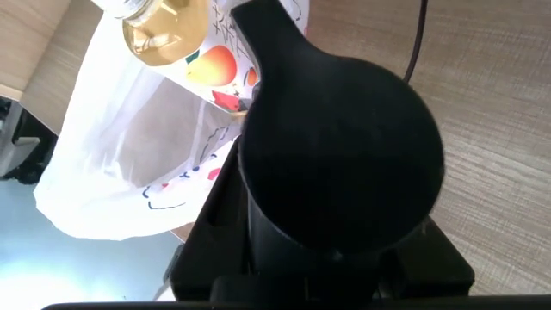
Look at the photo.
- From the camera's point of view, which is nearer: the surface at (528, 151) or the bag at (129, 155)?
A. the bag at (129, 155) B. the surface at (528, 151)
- B.
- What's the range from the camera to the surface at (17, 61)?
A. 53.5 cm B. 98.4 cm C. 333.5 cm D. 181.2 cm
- A.
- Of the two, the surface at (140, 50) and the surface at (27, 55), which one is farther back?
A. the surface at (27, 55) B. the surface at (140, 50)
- A.
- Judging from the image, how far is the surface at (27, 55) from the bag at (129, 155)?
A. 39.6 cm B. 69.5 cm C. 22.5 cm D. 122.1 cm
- A.
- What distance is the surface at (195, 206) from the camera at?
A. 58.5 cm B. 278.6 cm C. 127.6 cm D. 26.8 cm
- D.
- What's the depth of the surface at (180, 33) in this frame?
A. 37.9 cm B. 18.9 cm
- B.
